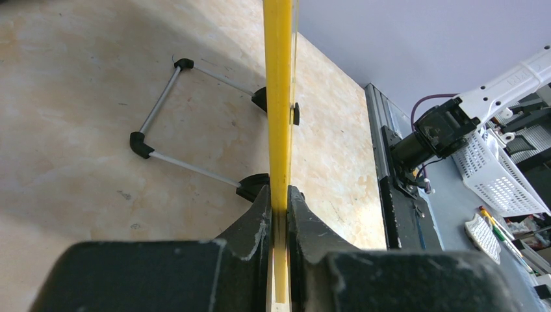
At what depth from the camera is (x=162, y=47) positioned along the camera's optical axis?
0.33m

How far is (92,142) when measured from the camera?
0.712 ft

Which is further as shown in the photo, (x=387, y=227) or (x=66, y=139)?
(x=387, y=227)

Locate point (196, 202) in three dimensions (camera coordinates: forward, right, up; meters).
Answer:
(0.244, -0.073, -0.040)

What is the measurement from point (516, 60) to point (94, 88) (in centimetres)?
91.2

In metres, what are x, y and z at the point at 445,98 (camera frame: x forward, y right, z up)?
(0.800, 0.475, 0.166)

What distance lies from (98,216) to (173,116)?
125mm

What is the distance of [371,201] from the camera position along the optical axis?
1.416 ft

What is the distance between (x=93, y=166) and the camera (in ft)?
0.68

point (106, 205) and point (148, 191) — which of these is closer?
point (106, 205)

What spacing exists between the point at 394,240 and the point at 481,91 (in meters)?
0.30

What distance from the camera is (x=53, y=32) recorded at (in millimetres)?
251

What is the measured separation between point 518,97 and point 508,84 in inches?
0.99

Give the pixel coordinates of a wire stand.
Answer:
(159, 107)

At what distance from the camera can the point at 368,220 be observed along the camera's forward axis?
397mm

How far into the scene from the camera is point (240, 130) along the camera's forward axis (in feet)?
1.10

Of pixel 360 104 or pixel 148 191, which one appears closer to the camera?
pixel 148 191

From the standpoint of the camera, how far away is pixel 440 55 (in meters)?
0.73
